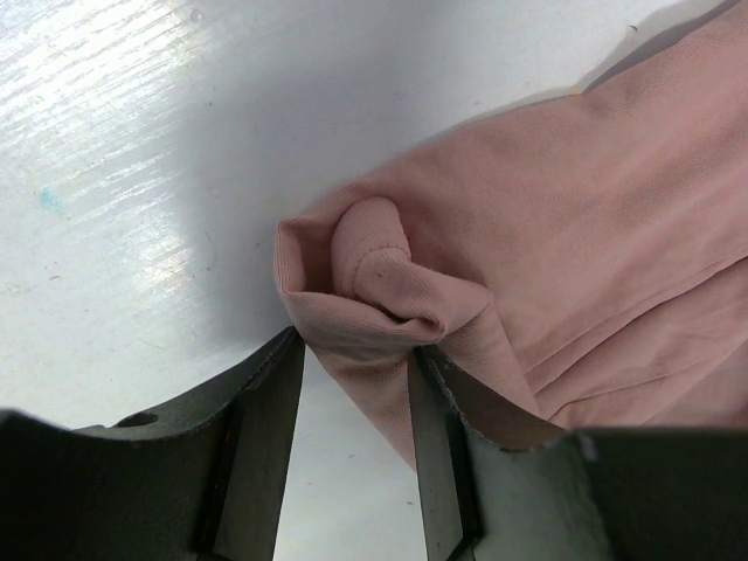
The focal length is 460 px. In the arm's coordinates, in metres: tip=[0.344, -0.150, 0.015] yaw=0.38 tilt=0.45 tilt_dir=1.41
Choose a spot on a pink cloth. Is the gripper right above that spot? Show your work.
Pink cloth: pixel (559, 242)
Going straight down, the gripper lands at: (354, 337)
Offset right in the picture ≈ 0.070 m
Offset up in the picture ≈ 0.027 m
Picture right, in the arm's axes = (cos(yaw), sin(yaw)) = (cos(0.38), sin(0.38)) = (0.929, 0.371)
Picture up, in the arm's axes = (-sin(yaw), cos(yaw)) = (-0.371, 0.929)
Move = offset right * picture right + offset up * picture up = 0.070 * (0.929, 0.371) + 0.027 * (-0.371, 0.929) = (0.055, 0.051) m
Goal = tip + move = (0.344, -0.150) + (0.055, 0.051) = (0.399, -0.099) m
Length of the move = sqrt(0.055^2 + 0.051^2) = 0.075 m
Lined up (within 0.02 m)? 0.075 >= 0.02, so no
